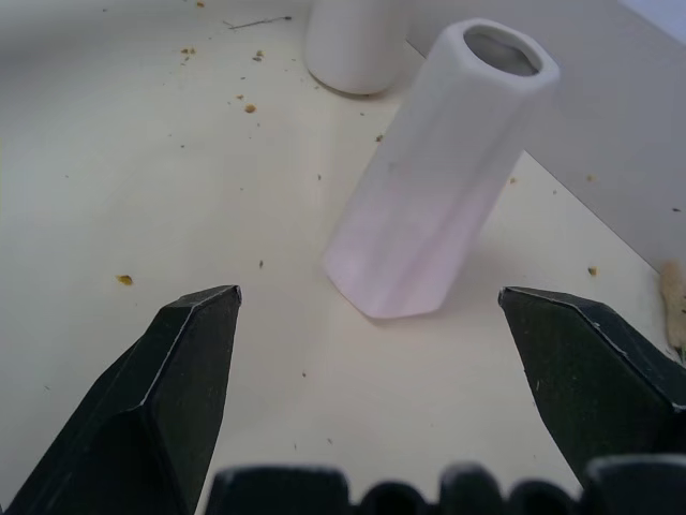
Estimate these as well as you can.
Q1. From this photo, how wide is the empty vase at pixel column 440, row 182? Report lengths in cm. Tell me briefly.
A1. Best guess: 5.5 cm.

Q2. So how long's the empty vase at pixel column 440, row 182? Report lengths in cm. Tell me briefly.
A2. close to 15.0 cm

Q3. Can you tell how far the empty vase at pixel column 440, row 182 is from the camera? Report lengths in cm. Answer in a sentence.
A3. The depth is 16.9 cm.

